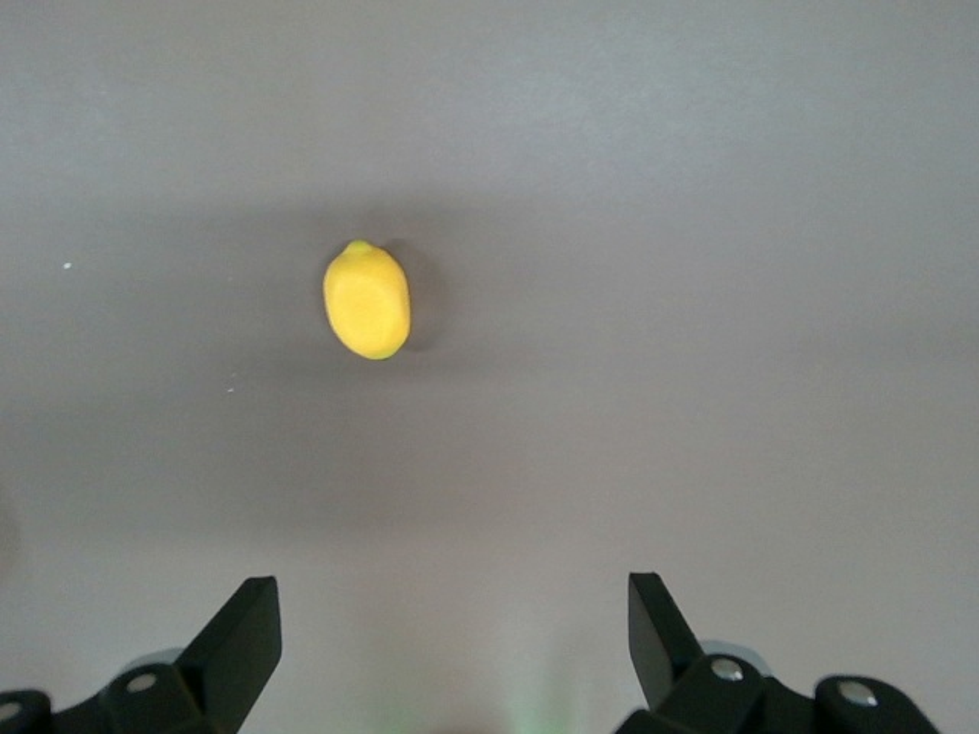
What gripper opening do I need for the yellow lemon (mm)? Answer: 62
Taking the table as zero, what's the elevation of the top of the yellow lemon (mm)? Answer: 48
